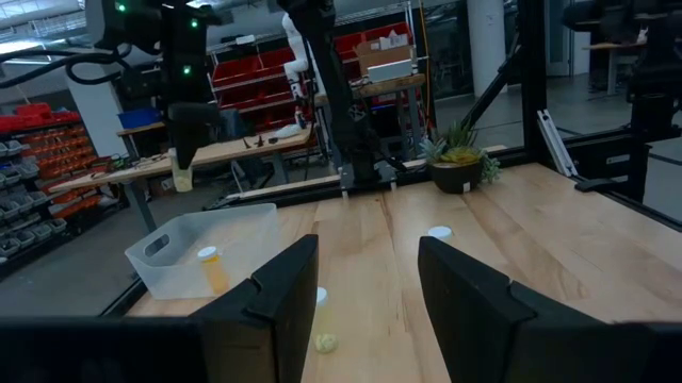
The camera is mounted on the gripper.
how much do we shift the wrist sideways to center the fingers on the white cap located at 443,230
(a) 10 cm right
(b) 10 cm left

(a)

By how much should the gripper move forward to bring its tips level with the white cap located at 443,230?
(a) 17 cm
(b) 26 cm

(b)

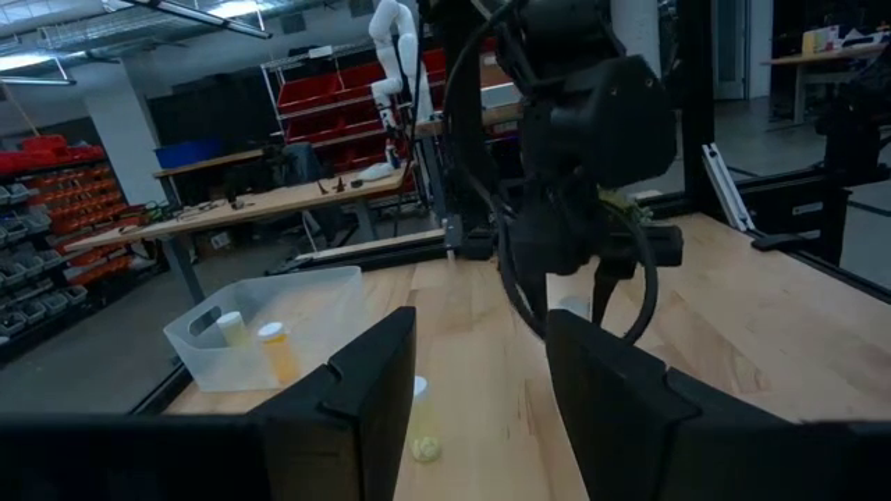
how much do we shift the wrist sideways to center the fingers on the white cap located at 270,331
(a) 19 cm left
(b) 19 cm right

(a)

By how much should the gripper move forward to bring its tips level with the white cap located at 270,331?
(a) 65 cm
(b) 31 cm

(b)

